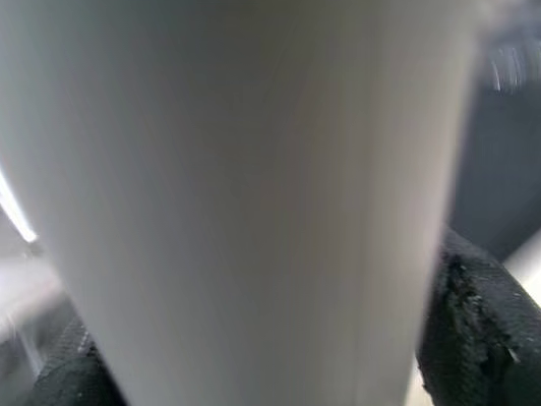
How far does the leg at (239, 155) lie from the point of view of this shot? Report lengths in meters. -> 0.047 meters
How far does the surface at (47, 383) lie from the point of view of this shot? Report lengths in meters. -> 0.058 meters
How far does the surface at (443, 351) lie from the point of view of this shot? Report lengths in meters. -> 0.066 meters
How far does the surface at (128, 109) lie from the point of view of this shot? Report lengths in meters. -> 0.044 meters
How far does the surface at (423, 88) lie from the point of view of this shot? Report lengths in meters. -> 0.048 meters
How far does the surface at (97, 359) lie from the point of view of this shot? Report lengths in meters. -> 0.061 meters
